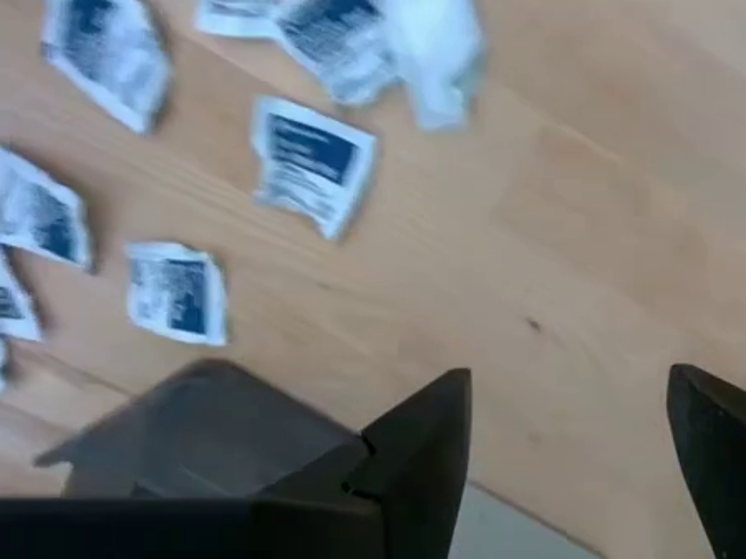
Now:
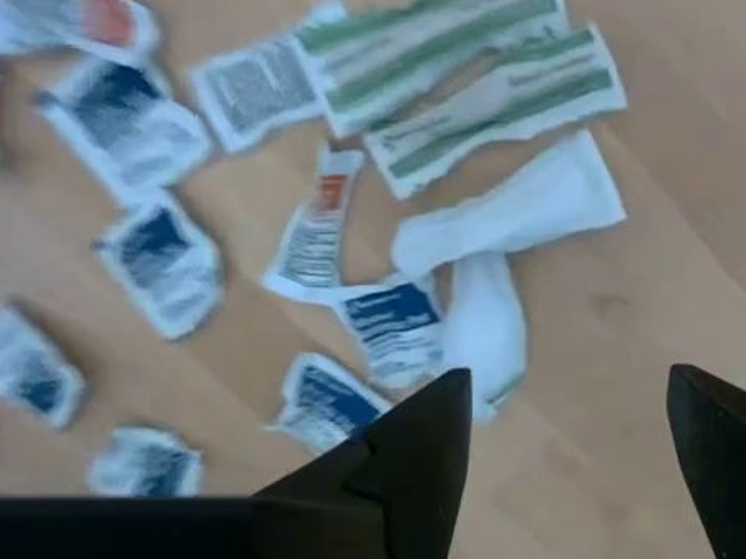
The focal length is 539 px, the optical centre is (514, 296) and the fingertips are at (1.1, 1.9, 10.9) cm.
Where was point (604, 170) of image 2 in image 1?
out of view
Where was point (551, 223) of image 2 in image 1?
out of view
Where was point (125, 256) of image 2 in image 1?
[70, 49]
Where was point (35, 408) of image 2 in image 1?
[60, 258]
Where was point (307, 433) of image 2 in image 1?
[297, 198]
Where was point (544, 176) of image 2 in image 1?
out of view
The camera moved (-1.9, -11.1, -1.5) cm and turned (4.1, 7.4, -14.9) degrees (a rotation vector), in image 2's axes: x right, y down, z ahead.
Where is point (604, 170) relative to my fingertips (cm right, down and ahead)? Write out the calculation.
Same point in image 1: out of view, so can't triangulate
Estimated depth ≈ 18.4 cm
Right of the camera = (x - centre x) × depth / focal length = (604 - 514) × 18.4 / 539 = 3.1 cm
Down from the camera = (y - centre y) × depth / focal length = (170 - 296) × 18.4 / 539 = -4.3 cm
From the fingertips = (right, down, depth) - fingertips = (3.1, -4.3, 18.4) - (1.1, 1.9, 10.9) = (2.0, -6.2, 7.5) cm
Is that point where the fingertips would close? no
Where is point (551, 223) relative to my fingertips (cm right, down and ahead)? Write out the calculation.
Same point in image 1: out of view, so can't triangulate
Estimated depth ≈ 19.0 cm
Right of the camera = (x - centre x) × depth / focal length = (551 - 514) × 19.0 / 539 = 1.3 cm
Down from the camera = (y - centre y) × depth / focal length = (223 - 296) × 19.0 / 539 = -2.6 cm
From the fingertips = (right, down, depth) - fingertips = (1.3, -2.6, 19.0) - (1.1, 1.9, 10.9) = (0.2, -4.5, 8.1) cm
Is that point where the fingertips would close? no
